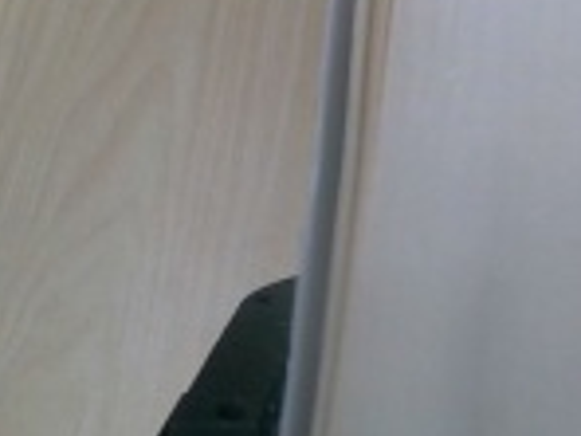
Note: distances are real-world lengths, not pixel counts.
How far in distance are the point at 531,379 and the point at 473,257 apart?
0.011m

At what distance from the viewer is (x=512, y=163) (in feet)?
0.235

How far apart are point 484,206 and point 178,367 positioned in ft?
0.769

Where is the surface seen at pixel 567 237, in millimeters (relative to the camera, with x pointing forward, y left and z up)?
(68, -23, -2)

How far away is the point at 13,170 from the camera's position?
325 millimetres

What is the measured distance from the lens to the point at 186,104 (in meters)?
0.332

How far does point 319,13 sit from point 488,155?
28.3cm

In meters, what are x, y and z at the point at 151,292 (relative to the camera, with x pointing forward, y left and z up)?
(0.305, 0.047, -0.027)

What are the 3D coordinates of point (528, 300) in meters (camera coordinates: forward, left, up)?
(0.068, -0.020, -0.007)

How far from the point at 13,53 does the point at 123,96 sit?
0.149 feet

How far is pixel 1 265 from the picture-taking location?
1.023ft

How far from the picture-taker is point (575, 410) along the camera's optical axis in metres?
0.064

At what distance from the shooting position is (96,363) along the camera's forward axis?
296 mm

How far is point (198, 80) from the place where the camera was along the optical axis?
0.336m

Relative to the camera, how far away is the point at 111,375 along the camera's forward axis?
29.5cm

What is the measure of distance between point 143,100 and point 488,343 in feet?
0.918

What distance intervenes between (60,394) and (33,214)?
67 millimetres

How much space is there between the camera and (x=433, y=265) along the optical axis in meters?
0.071
